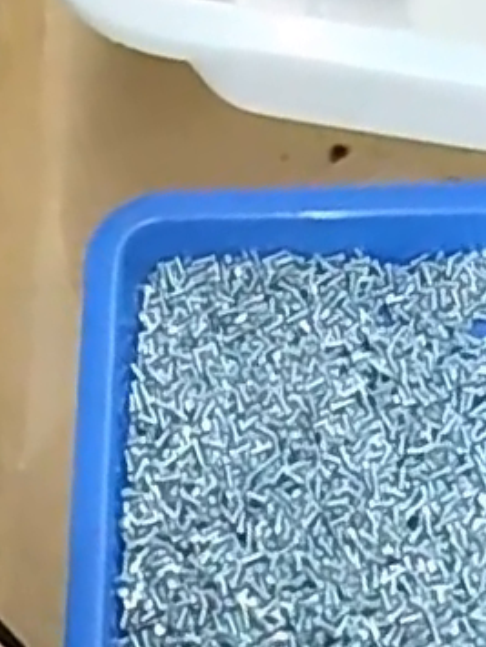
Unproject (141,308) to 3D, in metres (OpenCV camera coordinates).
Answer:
(-0.030, -0.005, 0.323)

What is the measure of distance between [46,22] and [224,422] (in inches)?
6.37

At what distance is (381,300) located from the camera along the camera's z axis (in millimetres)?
326

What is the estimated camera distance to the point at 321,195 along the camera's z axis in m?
0.322

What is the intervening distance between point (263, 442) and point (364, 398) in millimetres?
32

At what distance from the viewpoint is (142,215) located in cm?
32.0

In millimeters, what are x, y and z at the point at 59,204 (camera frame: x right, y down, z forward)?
(-60, -39, 355)

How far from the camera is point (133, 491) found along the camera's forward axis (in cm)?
29.6

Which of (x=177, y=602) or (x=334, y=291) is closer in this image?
(x=177, y=602)

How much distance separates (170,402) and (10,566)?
0.066 meters

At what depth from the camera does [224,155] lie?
353 millimetres

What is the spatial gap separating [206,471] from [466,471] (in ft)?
0.243

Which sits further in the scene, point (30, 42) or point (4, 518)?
point (30, 42)

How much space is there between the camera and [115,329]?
12.28 inches

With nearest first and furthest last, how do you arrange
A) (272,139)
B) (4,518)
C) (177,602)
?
(177,602) < (4,518) < (272,139)

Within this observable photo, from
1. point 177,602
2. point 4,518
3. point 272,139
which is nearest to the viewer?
point 177,602

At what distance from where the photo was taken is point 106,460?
0.298m

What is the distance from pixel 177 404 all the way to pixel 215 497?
1.14 inches

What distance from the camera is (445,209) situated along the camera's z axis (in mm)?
318

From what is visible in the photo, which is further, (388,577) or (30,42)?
(30,42)

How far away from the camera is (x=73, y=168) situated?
0.360 m

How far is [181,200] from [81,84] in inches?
3.05

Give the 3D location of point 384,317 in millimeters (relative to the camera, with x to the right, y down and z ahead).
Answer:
(43, -2, 323)
